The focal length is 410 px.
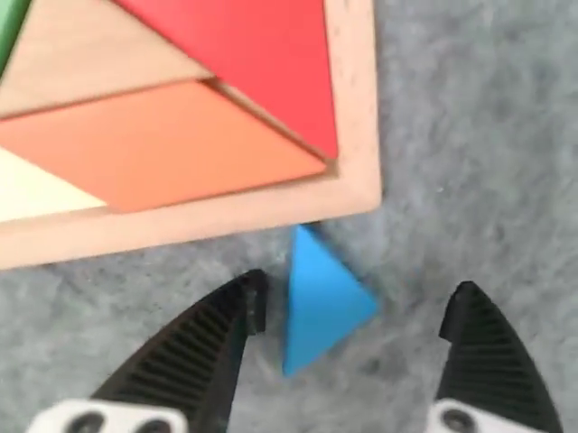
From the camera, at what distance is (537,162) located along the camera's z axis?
0.11 m

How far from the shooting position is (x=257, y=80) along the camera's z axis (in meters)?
0.09

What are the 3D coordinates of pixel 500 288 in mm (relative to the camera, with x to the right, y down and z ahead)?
(61, 21, 122)

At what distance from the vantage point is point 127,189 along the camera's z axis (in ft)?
0.30

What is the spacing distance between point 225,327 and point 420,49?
0.08 m

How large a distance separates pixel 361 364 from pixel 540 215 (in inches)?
2.71

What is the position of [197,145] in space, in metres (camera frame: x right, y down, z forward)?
(-0.022, -0.016, 0.090)

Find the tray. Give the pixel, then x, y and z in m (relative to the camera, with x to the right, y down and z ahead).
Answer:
(354,108), at (0.013, -0.024, 0.090)

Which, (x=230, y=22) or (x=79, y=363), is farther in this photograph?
(x=79, y=363)

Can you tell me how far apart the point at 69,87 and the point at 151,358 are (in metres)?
0.06

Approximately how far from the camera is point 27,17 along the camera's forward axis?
0.08 meters

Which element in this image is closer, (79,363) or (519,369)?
(519,369)

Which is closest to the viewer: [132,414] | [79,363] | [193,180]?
[132,414]

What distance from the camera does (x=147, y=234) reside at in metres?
0.10

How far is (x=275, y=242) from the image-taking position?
0.11 meters

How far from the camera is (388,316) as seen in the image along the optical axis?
123mm

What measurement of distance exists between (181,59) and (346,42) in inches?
1.34

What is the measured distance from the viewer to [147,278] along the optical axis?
0.369 ft

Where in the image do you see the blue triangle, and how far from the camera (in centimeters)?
[321,302], 10.8 centimeters
